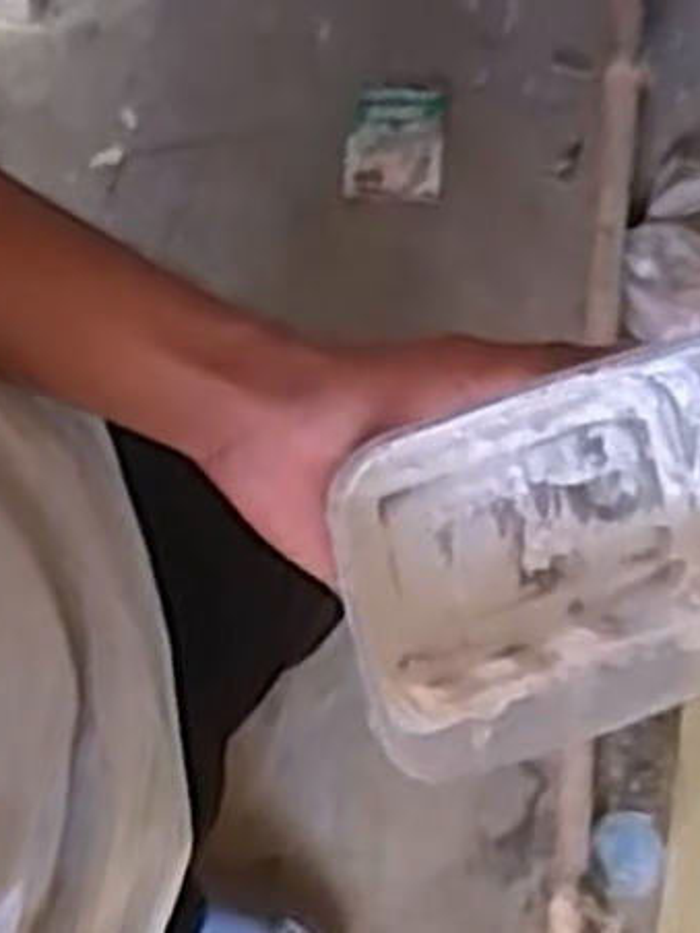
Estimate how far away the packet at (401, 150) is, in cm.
167.2
